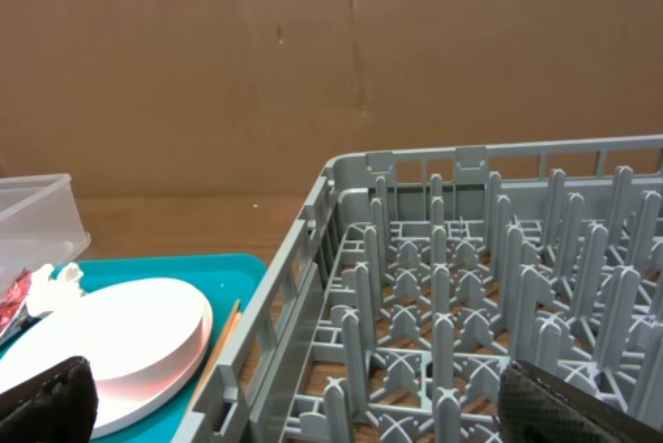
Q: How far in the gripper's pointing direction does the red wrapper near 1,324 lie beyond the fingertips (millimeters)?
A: 266 millimeters.
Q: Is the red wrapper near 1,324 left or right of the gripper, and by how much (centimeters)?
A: About 29.5 centimeters to the left, I think.
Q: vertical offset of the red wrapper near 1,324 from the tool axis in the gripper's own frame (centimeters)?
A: Go 19.2 centimeters down.
